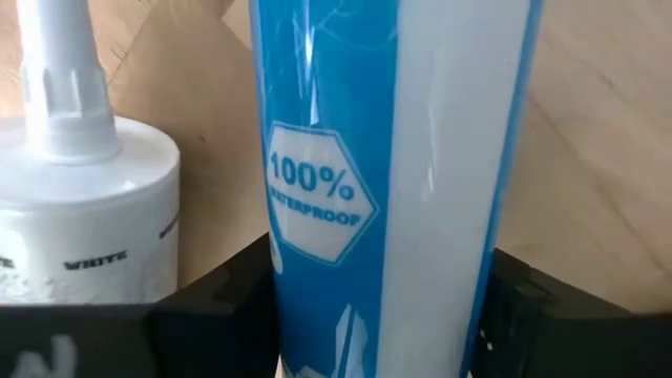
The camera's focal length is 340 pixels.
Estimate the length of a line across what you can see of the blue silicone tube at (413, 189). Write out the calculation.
Actual size ~ 4.5 cm
Edges: (266, 189), (505, 189)
Size in the image = 505 - 266 = 239 px
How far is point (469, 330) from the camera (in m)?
0.07
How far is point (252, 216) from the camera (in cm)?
12.8
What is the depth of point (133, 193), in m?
0.10
